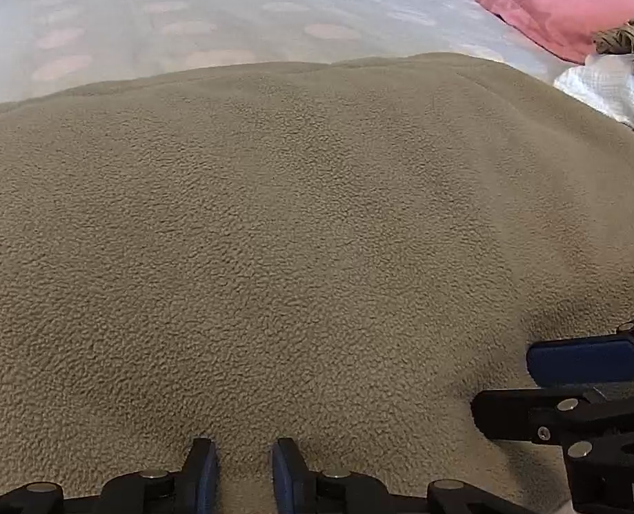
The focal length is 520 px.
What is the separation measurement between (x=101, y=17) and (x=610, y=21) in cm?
80.8

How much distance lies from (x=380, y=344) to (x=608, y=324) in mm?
114

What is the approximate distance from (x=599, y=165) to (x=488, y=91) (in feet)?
0.263

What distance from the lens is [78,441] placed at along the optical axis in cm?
12.2

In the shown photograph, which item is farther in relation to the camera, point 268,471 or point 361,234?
point 361,234

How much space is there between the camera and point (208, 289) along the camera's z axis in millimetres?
154

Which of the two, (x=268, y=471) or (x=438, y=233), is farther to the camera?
(x=438, y=233)

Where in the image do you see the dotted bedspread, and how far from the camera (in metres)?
(133, 16), 0.654 metres

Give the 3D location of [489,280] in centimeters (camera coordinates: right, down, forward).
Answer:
(6.5, 0.7, 18.6)

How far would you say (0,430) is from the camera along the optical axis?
0.382 ft

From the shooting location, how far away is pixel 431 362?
16.1cm

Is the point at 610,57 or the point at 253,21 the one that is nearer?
the point at 610,57

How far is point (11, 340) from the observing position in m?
0.130

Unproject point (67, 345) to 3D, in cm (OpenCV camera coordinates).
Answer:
(-7.1, 2.4, 13.4)

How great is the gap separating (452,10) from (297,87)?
705mm

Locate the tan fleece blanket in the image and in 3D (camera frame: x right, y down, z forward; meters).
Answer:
(230, 230), at (-0.028, -0.009, 0.167)

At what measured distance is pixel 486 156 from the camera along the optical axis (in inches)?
9.27

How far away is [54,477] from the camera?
0.376ft

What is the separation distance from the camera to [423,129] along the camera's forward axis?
0.228m
